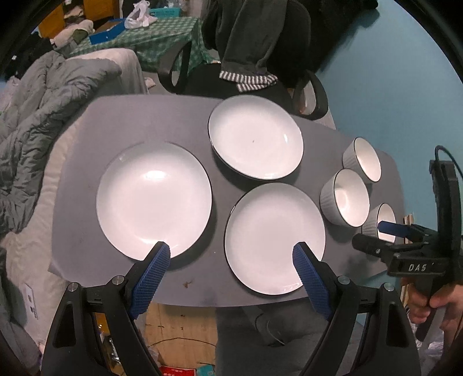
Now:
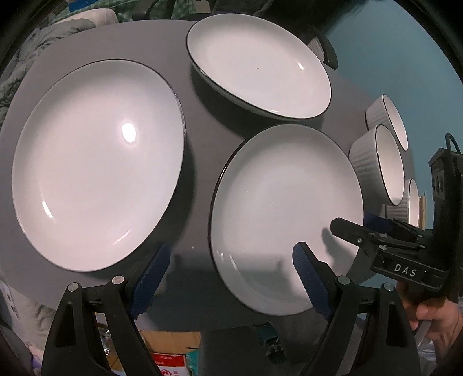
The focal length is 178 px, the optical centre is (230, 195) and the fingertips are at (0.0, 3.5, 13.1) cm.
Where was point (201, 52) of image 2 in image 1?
[217, 133]
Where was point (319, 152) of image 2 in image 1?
[291, 198]
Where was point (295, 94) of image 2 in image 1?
[278, 157]
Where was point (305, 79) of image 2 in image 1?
[285, 145]
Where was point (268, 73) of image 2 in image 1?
[260, 143]
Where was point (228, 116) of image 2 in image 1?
[233, 178]
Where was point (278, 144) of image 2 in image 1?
[264, 195]
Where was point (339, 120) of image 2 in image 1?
[315, 168]
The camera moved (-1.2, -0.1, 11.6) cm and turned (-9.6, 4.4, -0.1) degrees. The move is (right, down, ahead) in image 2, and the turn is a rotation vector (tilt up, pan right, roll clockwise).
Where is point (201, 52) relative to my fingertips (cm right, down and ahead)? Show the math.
Same point in image 1: (217, 133)
Lens distortion: too large to triangulate
Depth: about 12.1 cm
Right of the camera: about -2.6 cm
Down from the camera: about -12.9 cm
From the fingertips = (right, down, depth) - fingertips = (-2.6, -12.9, 12.1) - (0.0, 3.5, 13.1) = (-2.6, -16.4, -1.0) cm
Is that point where the fingertips would close? no
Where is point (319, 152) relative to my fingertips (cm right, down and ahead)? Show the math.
Same point in image 1: (291, 198)
Lens distortion: too large to triangulate
Depth: about 14.4 cm
Right of the camera: about 8.1 cm
Down from the camera: about -3.9 cm
From the fingertips = (right, down, depth) - fingertips = (8.1, -3.9, 14.4) - (0.0, 3.5, 13.1) = (8.1, -7.4, 1.3) cm
Is that point where the fingertips would close? no
